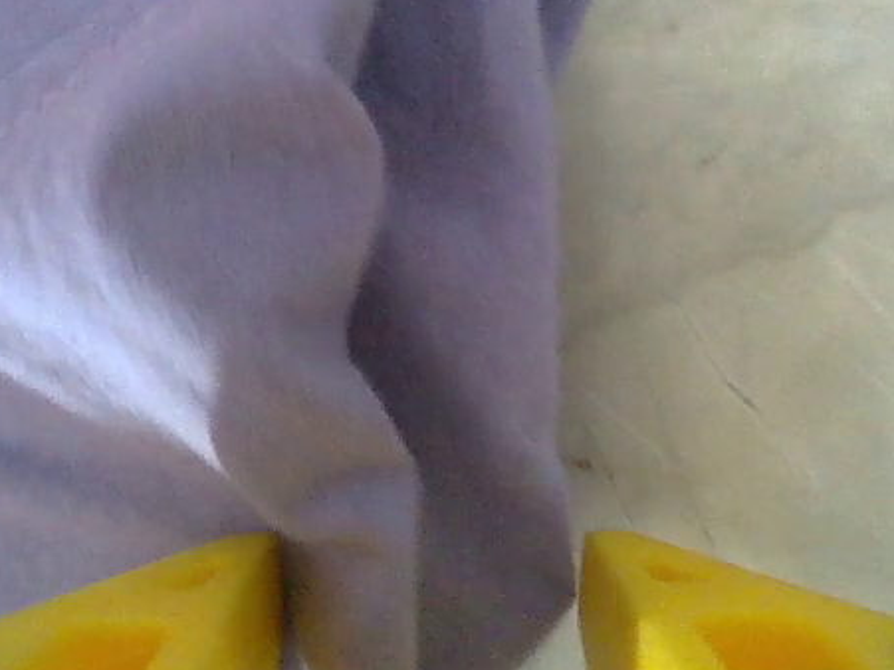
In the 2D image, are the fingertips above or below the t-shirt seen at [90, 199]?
below
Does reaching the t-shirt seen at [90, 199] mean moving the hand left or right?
left
